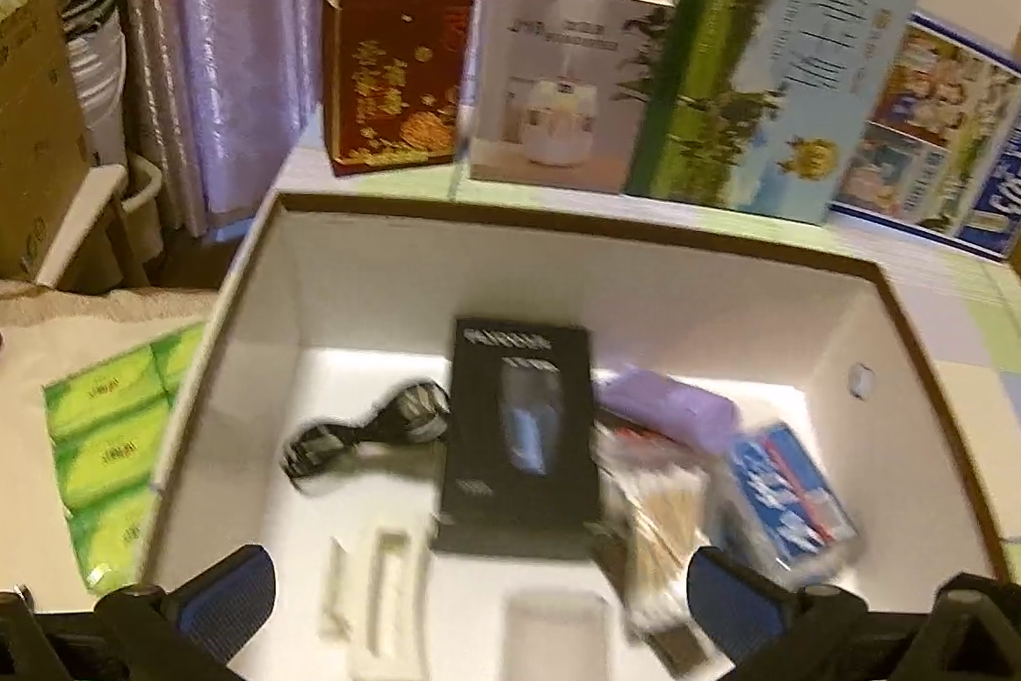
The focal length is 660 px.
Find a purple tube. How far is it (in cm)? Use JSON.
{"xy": [666, 403], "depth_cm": 31.5}
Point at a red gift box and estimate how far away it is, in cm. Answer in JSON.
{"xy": [398, 74], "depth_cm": 45.6}
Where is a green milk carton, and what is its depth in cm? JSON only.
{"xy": [763, 65], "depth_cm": 42.8}
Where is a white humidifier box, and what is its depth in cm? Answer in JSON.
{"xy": [561, 74], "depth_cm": 45.0}
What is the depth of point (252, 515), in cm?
30.2
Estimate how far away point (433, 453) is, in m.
0.355
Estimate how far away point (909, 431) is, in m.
0.290
